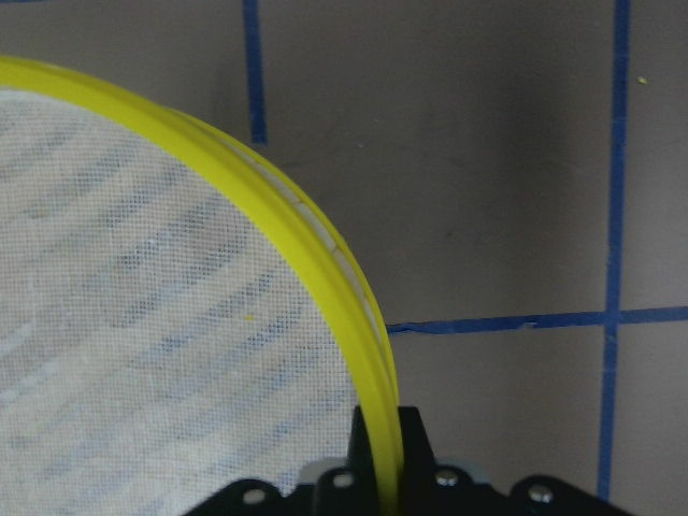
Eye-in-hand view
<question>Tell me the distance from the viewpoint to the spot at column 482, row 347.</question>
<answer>354mm</answer>
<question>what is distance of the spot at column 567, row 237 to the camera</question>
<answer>341mm</answer>
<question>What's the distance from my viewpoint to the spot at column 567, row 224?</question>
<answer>339mm</answer>
